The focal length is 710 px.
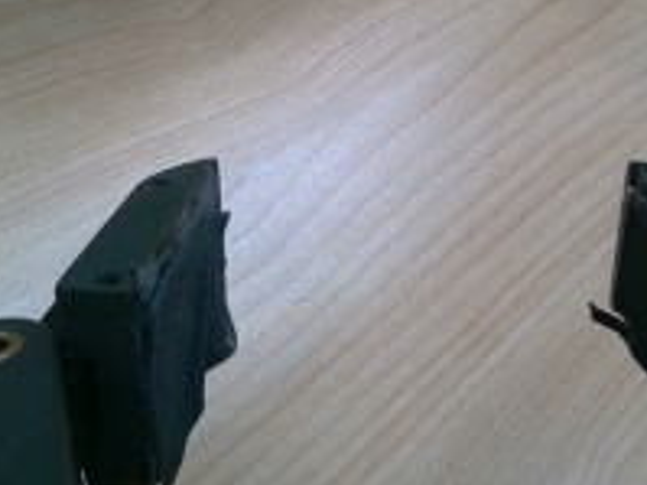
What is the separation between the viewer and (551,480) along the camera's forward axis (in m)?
0.18

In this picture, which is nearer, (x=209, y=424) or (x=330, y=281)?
(x=209, y=424)

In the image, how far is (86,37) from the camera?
0.610ft

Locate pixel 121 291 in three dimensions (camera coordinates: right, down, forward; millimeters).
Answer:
(-19, 5, 68)

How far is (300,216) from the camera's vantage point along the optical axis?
18.5 centimetres

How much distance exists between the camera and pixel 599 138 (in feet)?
0.75

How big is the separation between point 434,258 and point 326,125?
0.05 meters

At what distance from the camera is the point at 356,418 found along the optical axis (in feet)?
0.56

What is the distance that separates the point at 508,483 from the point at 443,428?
2.1 cm

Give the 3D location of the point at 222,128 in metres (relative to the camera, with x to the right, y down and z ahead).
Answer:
(-0.027, -0.030, 0.188)

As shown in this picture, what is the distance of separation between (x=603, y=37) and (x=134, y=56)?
0.16 meters

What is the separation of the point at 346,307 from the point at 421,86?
77mm

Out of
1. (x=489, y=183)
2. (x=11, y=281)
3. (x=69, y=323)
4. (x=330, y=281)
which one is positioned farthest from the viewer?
(x=489, y=183)

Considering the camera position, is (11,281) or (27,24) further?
(27,24)

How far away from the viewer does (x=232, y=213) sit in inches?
7.07

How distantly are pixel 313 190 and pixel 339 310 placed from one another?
0.03 m

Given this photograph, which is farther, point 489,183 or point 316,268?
point 489,183

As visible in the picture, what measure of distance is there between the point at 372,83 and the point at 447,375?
88 millimetres

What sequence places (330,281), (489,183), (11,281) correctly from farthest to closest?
(489,183), (330,281), (11,281)

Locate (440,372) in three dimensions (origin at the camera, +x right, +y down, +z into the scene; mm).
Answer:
(30, 33, 180)

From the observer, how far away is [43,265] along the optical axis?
0.16 meters

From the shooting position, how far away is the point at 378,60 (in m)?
0.21

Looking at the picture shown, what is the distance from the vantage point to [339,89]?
0.20 m
